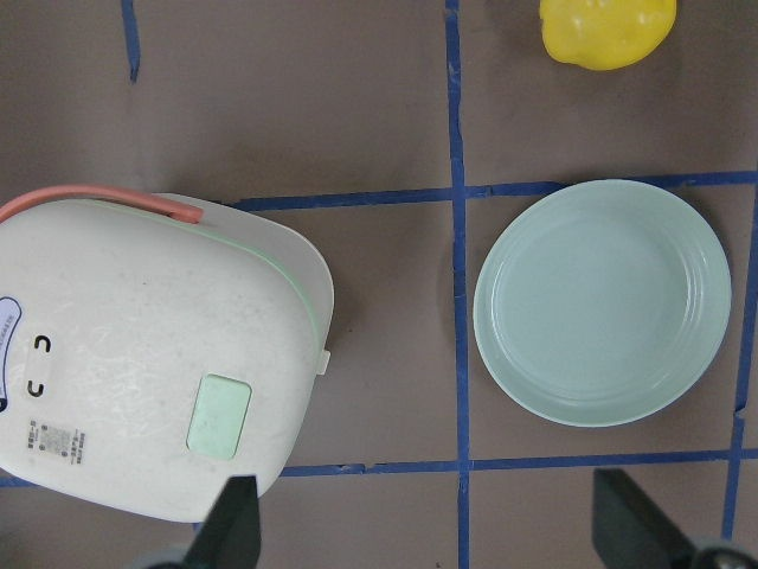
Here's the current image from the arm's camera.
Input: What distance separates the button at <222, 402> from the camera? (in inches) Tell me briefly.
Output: About 11.0 inches from the camera.
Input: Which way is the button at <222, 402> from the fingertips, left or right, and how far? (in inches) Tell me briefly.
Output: Roughly 3.7 inches left for the button at <222, 402>.
